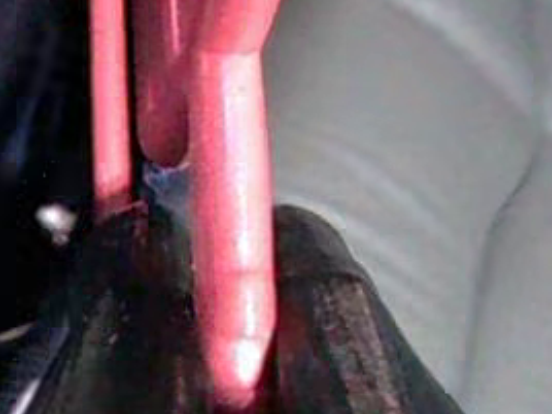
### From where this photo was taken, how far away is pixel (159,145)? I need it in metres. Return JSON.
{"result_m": 0.091}

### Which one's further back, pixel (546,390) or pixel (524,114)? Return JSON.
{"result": "pixel (524,114)"}

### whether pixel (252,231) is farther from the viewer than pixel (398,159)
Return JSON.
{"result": false}

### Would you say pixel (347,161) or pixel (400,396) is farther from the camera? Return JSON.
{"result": "pixel (347,161)"}

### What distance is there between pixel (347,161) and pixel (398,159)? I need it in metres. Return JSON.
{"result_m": 0.047}

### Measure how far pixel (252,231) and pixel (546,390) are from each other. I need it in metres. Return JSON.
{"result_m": 0.593}

